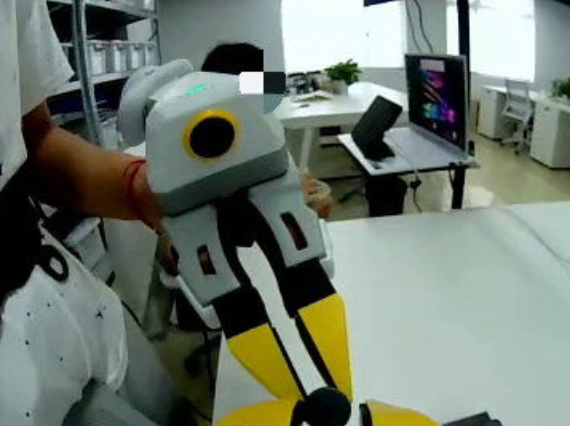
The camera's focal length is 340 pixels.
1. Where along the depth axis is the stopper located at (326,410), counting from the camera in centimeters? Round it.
Roughly 11 centimetres.
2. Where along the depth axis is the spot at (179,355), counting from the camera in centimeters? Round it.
Roughly 123 centimetres.
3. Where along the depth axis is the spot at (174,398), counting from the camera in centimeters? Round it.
Roughly 36 centimetres.
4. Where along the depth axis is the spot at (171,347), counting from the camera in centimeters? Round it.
Roughly 127 centimetres.
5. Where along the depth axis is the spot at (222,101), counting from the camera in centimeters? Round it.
Roughly 15 centimetres.
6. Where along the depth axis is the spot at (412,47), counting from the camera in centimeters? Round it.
Roughly 387 centimetres.
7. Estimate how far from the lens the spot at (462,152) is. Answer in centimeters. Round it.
Roughly 70 centimetres.
